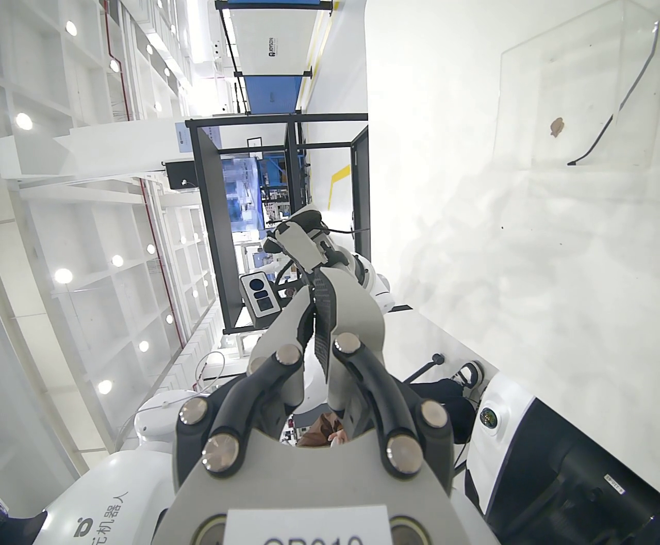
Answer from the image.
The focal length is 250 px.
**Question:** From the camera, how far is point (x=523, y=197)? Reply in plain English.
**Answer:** Looks like 0.23 m.

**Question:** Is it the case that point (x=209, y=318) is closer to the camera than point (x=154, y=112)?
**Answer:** Nope

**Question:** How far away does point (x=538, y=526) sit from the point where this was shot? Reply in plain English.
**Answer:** About 0.43 m.

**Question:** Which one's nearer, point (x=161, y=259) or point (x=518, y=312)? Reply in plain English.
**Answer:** Point (x=518, y=312), I think.

